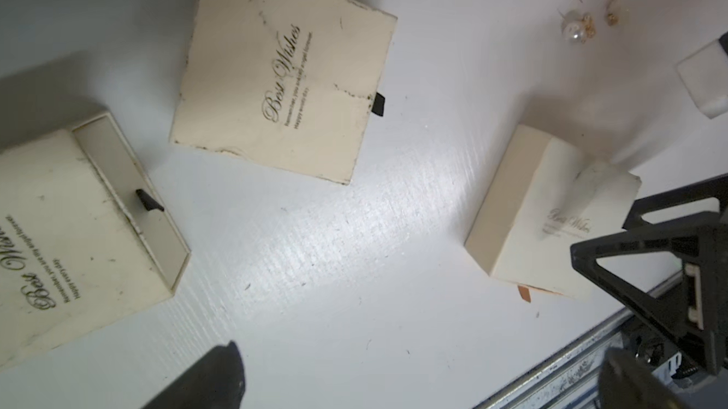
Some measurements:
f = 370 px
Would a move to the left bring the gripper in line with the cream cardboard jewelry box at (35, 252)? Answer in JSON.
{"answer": true}
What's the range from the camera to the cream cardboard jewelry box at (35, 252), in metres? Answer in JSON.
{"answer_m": 0.141}
